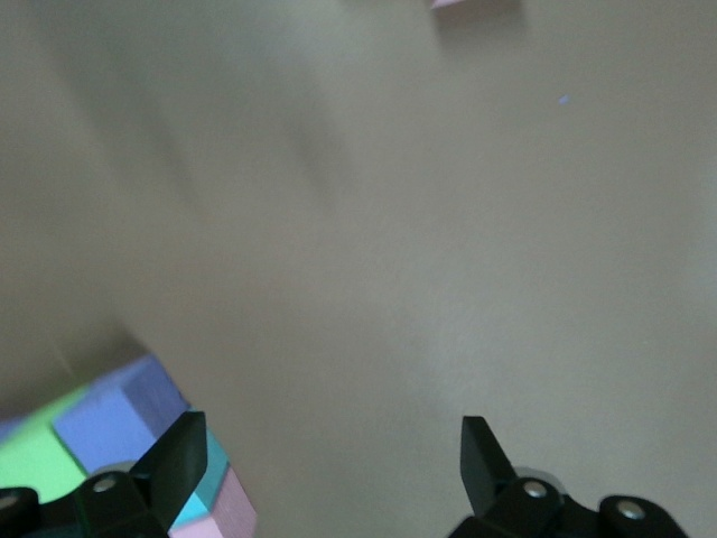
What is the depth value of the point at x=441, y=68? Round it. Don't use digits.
twelve inches
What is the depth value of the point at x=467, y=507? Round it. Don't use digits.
sixteen inches
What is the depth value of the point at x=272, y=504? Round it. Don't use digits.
sixteen inches
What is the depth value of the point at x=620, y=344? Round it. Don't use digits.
fifteen inches
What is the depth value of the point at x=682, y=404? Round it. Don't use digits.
fifteen inches
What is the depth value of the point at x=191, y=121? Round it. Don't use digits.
twelve inches
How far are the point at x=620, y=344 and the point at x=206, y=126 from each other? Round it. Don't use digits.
fifteen inches
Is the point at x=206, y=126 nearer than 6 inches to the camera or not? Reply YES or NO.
NO
